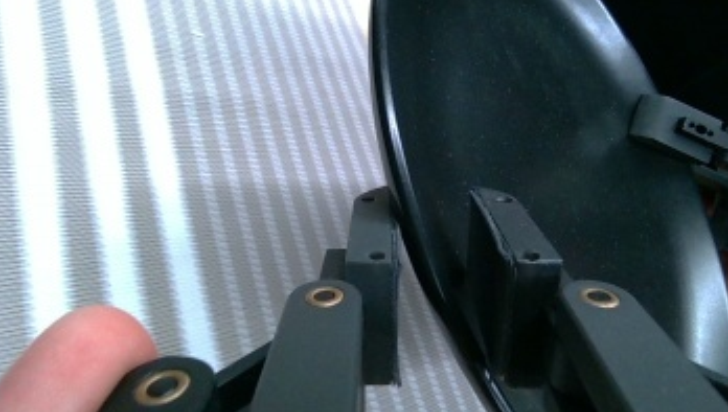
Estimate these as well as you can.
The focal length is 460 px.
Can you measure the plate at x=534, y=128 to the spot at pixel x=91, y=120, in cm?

approximately 18.7 cm

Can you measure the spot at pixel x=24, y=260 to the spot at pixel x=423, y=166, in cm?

approximately 14.3 cm

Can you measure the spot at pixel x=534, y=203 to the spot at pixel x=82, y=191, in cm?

approximately 17.6 cm

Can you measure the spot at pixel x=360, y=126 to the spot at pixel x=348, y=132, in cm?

approximately 1.3 cm

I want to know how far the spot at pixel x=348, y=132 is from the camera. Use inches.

approximately 11.0 in

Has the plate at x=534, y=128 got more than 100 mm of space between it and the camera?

yes

